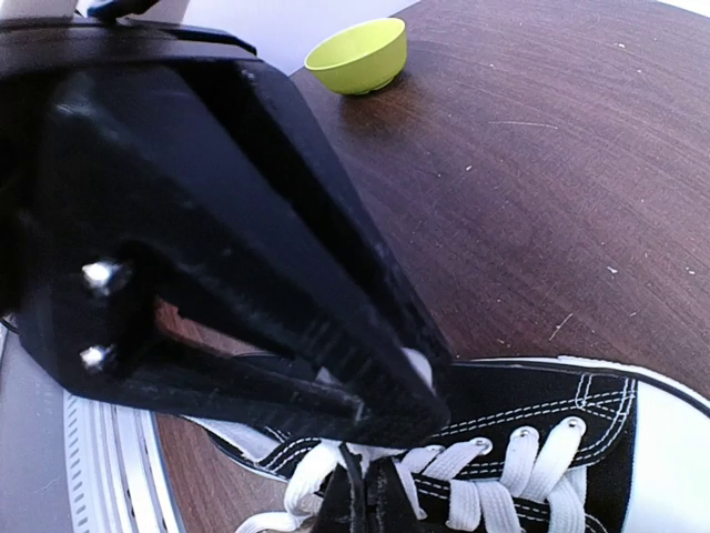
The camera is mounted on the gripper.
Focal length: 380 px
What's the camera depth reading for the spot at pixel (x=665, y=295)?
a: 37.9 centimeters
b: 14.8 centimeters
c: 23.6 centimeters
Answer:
b
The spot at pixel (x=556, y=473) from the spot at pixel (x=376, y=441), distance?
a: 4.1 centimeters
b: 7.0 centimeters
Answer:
b
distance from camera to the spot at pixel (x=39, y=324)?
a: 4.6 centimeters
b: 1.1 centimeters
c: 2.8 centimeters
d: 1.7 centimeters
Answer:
a
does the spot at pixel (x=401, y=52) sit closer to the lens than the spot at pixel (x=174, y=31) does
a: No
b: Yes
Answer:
a
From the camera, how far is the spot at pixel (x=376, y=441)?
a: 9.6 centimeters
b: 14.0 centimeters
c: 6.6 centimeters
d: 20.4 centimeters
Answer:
c
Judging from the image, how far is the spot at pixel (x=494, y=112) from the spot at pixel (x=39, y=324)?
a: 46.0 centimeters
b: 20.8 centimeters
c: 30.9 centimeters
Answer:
c
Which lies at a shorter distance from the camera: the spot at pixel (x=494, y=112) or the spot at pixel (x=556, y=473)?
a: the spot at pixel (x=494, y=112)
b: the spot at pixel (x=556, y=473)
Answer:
b
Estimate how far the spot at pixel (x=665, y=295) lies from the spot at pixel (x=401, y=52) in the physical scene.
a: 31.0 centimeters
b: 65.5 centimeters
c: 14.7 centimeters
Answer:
a
